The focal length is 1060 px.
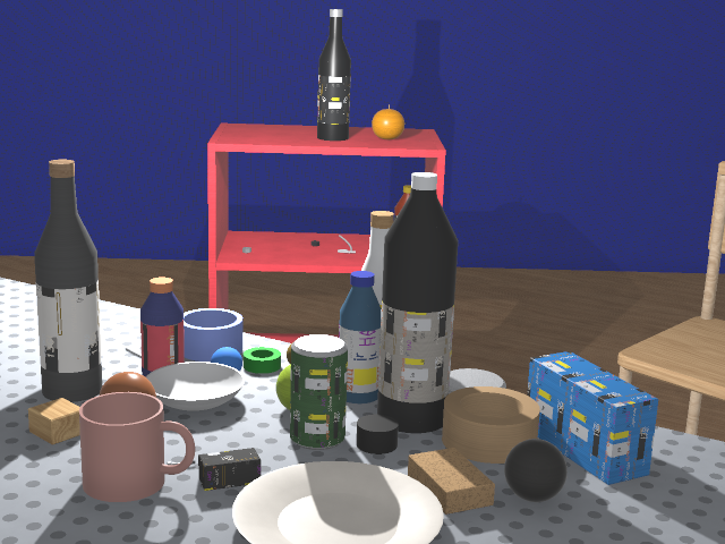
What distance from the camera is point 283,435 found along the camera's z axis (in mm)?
1276

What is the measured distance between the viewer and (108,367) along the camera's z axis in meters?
1.461

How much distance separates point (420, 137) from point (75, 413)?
1.525 m

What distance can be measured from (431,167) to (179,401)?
1.427 m

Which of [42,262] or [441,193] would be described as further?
[441,193]

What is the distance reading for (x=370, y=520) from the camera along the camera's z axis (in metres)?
1.084

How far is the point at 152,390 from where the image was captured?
1.270 meters

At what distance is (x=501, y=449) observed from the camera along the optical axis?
1.220 meters

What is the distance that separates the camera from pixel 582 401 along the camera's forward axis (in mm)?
1208

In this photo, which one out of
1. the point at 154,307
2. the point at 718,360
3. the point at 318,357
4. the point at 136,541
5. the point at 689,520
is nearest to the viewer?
the point at 136,541

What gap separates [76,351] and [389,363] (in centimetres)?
39.3

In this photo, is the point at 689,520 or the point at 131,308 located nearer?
the point at 689,520

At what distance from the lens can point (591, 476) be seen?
1202mm

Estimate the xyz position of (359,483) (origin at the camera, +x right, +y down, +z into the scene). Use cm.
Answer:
(-0.3, 22.8, 114.8)

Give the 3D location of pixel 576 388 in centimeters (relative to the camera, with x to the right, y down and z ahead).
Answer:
(24.4, 13.3, 121.7)

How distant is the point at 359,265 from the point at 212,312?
3.259 feet

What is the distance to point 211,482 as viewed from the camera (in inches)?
44.84
